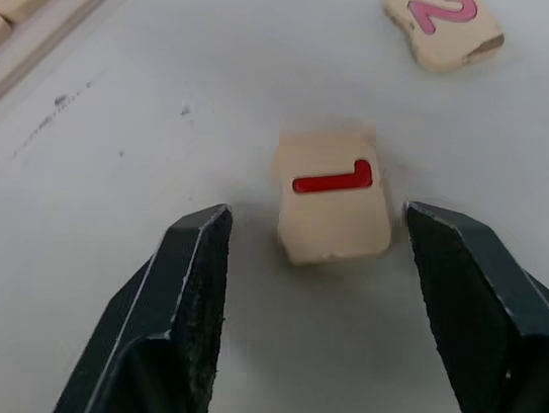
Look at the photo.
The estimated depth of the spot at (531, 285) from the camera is 2.5 in.
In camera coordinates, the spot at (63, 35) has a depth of 5.0 in.
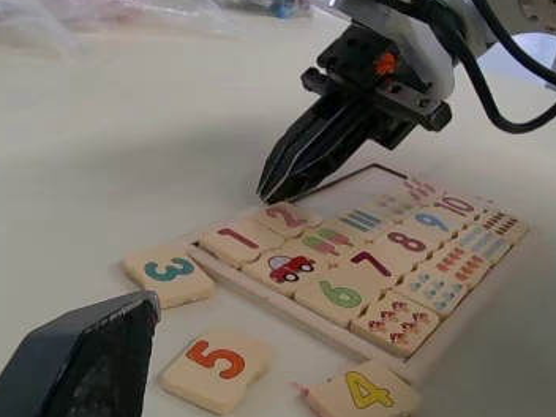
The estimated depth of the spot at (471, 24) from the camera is 12.8 in.
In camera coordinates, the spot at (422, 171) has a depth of 17.2 in.
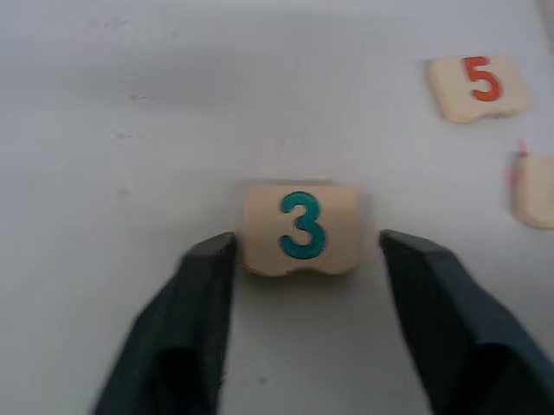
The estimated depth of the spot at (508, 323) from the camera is 2.4 in.
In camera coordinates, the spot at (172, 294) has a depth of 2.6 in.
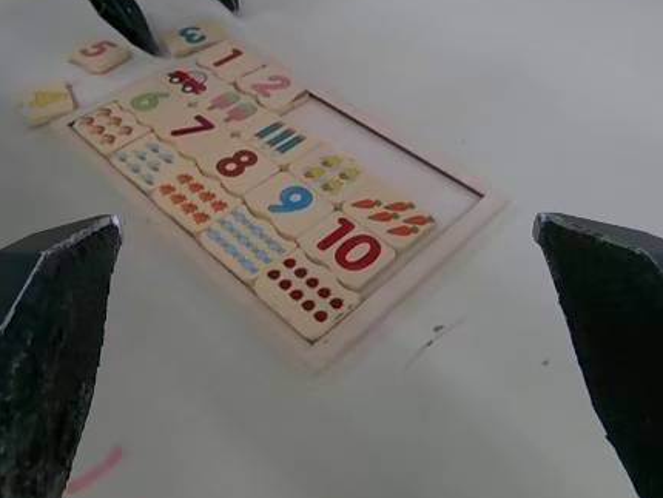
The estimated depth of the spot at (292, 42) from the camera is 14.4 in.
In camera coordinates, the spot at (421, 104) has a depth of 12.9 in.
